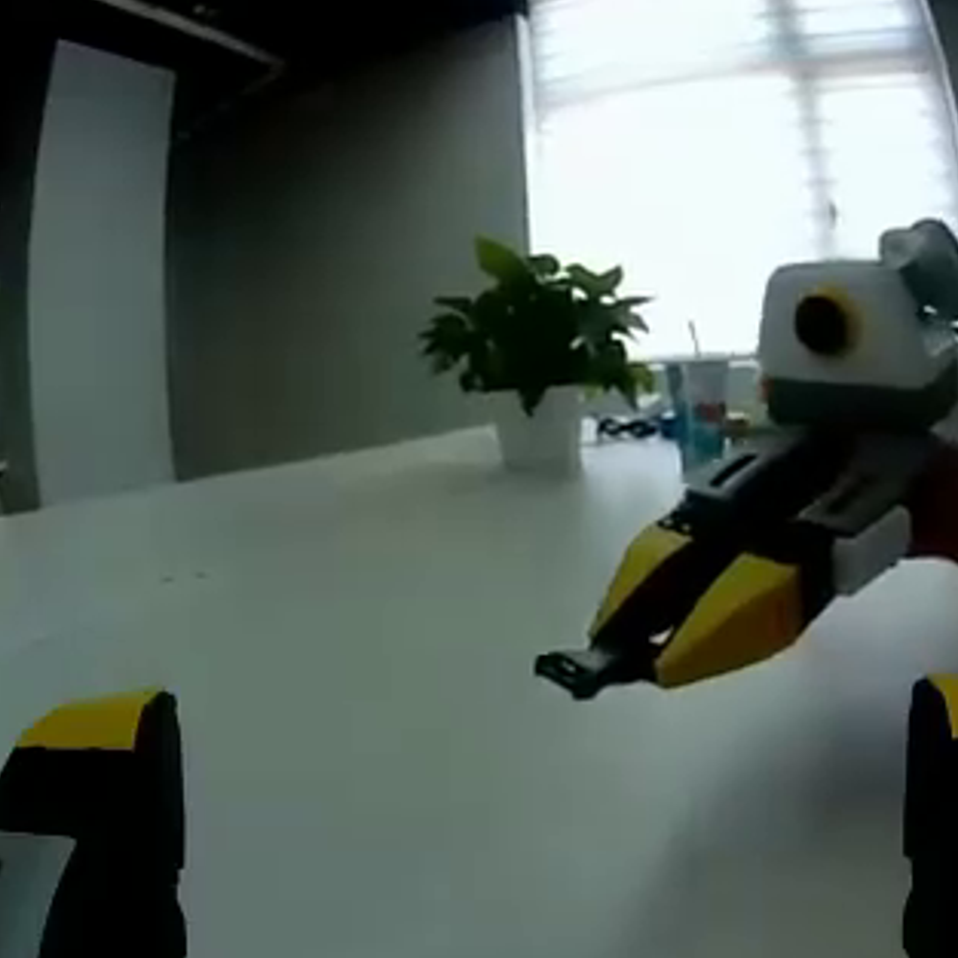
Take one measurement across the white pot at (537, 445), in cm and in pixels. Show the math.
Physical span: about 12.0 cm
Edge pixels: (500, 430), (580, 430)
Apparent span = 580 - 500 = 80 px
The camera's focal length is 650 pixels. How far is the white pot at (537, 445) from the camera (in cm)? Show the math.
Depth = focal length * physical span / apparent span = 650 * 12.0 / 80 = 97.5 cm
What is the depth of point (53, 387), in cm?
187.7
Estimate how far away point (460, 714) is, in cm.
26.6
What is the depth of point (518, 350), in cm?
93.6
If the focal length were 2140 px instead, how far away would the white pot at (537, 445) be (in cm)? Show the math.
Depth = focal length * physical span / apparent span = 2140 * 12.0 / 80 = 321.0 cm
